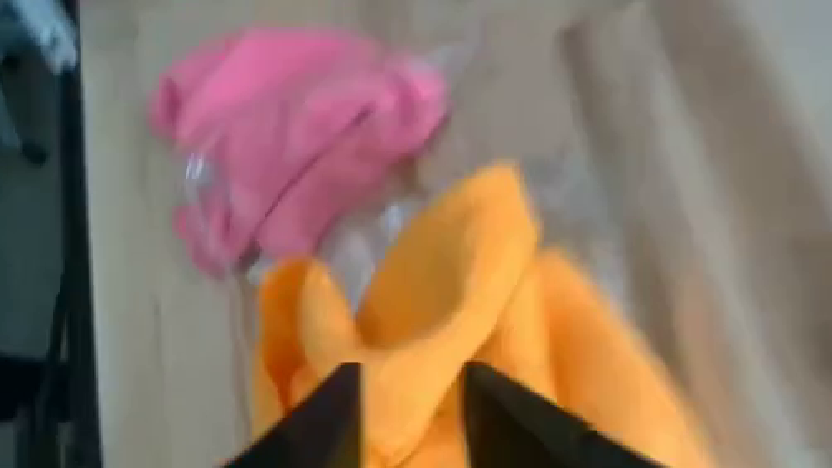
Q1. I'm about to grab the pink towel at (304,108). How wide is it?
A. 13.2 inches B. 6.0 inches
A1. B

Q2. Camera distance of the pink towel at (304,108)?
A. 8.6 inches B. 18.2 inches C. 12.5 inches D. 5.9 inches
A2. C

